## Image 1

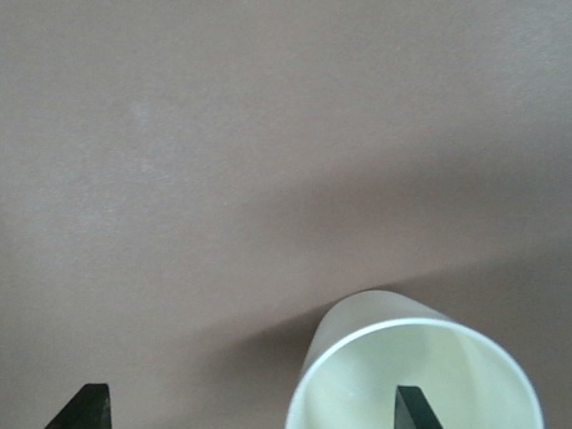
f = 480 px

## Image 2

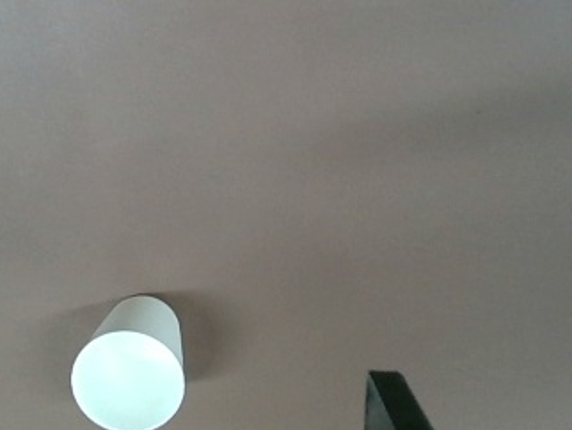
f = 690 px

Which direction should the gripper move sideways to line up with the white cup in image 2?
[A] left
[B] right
A
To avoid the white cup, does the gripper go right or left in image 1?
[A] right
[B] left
B
